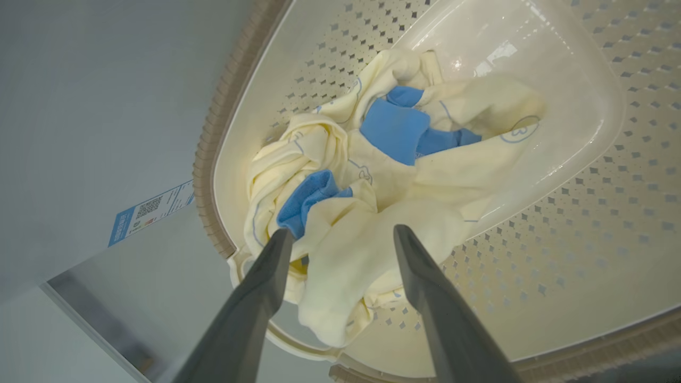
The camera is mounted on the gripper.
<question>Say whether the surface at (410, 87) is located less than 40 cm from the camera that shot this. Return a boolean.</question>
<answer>true</answer>
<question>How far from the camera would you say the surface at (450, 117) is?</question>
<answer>22 cm</answer>
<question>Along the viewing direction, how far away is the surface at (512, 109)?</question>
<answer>21 cm</answer>
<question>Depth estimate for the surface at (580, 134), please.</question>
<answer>22 cm</answer>
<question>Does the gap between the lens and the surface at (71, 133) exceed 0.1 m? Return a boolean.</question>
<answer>true</answer>
